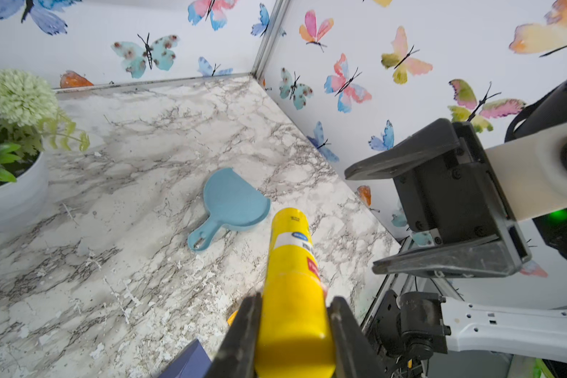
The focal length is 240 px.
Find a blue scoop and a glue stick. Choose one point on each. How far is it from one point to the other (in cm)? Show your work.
Blue scoop: at (237, 205), depth ~ 52.4 cm
Glue stick: at (294, 350), depth ~ 7.2 cm
Offset across the image ~ 11.7 cm
Depth offset = 52.4 - 7.2 = 45.2 cm
Straight-line distance = sqrt(offset across the image**2 + depth offset**2) = sqrt(11.7**2 + 45.2**2) = 46.7 cm
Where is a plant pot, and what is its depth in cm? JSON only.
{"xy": [25, 194], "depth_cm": 31.5}
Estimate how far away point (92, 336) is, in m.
0.318
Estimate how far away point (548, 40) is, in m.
0.427
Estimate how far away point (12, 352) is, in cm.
28.1
